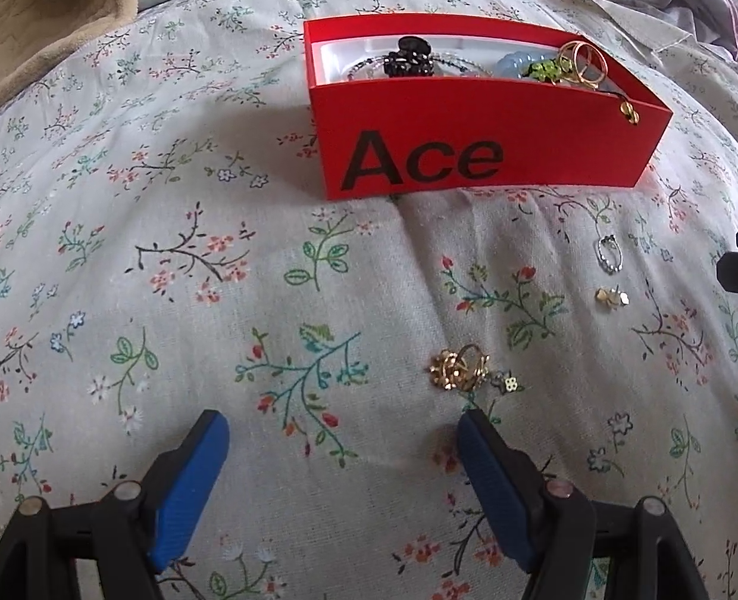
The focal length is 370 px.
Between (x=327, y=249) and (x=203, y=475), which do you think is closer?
(x=203, y=475)

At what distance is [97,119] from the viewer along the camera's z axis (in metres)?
0.25

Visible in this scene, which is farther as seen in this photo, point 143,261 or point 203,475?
point 143,261

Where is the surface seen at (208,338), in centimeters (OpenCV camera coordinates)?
(-5.8, 1.3, 12.4)

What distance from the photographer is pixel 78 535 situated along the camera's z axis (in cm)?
4.8

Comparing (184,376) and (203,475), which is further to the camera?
(184,376)

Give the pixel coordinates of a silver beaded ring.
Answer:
[610,253]

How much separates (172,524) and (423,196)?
15.1 cm

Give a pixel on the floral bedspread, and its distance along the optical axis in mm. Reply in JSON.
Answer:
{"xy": [213, 316], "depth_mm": 127}

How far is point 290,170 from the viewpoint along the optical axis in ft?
0.56

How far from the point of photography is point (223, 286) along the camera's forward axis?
13.3cm

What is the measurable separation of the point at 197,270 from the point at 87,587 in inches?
5.32

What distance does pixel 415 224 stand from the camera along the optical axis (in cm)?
15.0

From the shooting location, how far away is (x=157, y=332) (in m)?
0.12

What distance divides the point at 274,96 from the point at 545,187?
0.17m

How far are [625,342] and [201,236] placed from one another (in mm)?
179

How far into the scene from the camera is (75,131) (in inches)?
9.29

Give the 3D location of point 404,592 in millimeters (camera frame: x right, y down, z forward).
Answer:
(12, 82, 80)

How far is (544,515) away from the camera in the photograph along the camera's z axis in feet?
0.21
